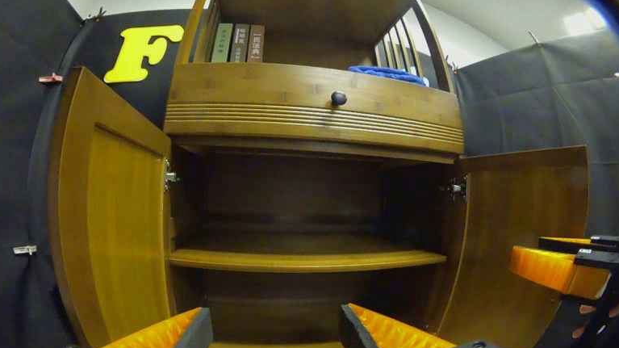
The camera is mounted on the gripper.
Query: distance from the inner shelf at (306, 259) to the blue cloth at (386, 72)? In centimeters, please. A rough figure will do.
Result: 49 cm
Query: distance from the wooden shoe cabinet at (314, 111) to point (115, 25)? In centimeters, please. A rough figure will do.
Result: 104 cm
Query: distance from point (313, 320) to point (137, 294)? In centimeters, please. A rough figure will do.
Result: 58 cm
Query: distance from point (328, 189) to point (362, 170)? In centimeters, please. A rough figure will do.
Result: 13 cm
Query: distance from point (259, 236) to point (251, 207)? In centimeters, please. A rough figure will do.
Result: 13 cm
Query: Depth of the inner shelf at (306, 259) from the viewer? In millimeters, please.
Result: 434 mm
